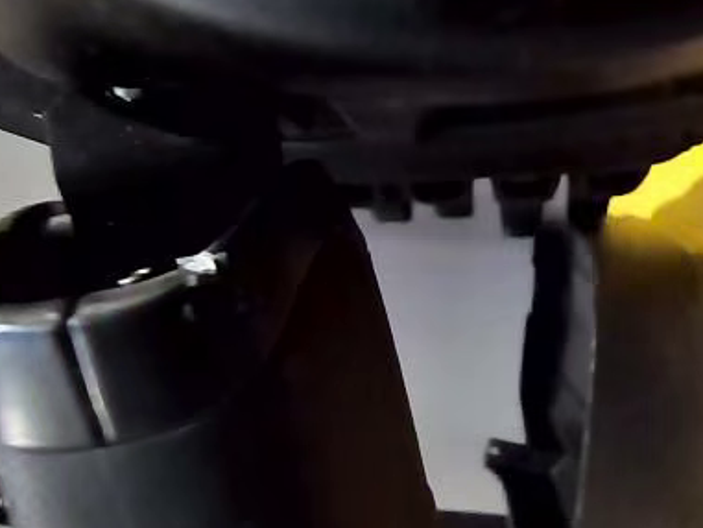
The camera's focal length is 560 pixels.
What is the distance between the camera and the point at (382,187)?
0.092 m
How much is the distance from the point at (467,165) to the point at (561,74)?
0.027 m
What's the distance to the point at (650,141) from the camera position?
0.073 m
